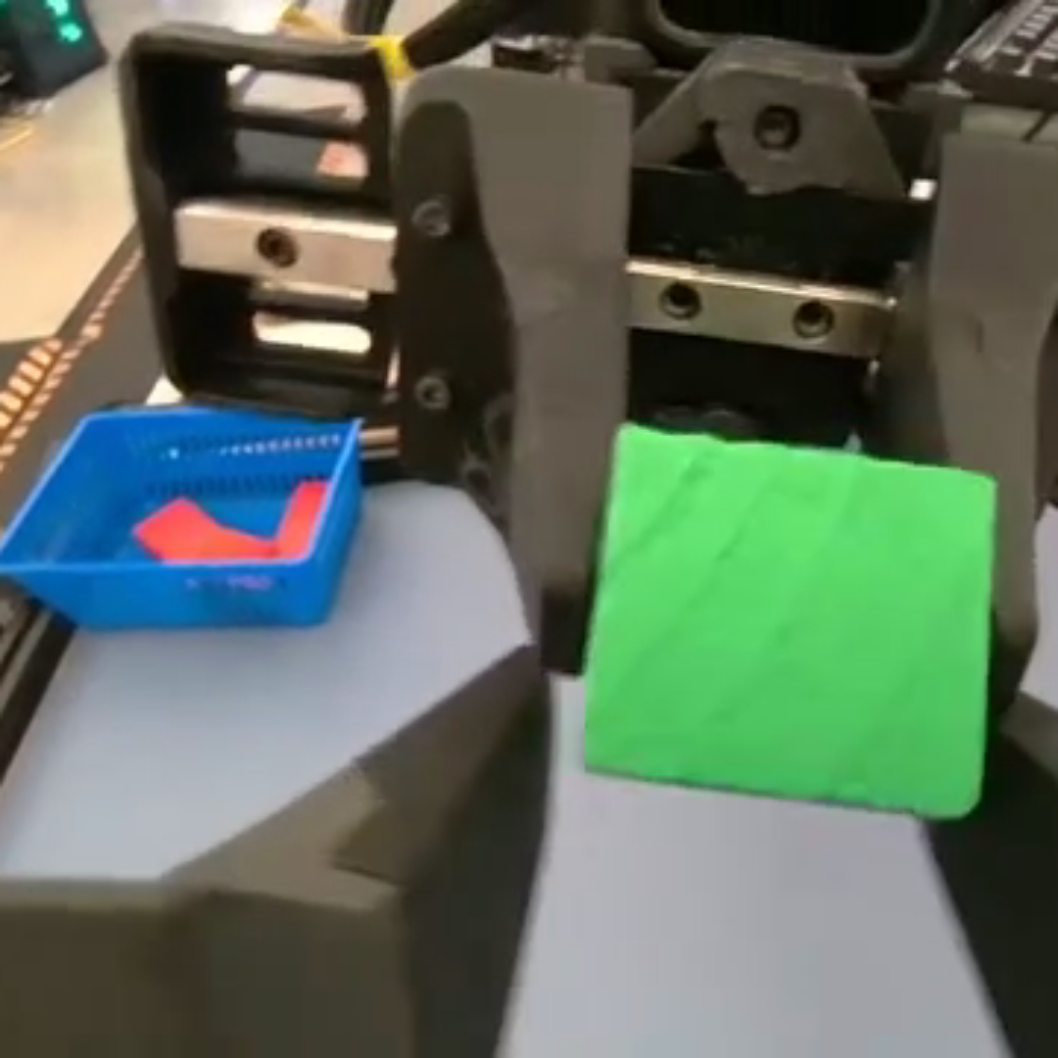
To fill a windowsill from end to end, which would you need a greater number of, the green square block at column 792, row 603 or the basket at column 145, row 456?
The green square block
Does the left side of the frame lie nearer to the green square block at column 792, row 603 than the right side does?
No
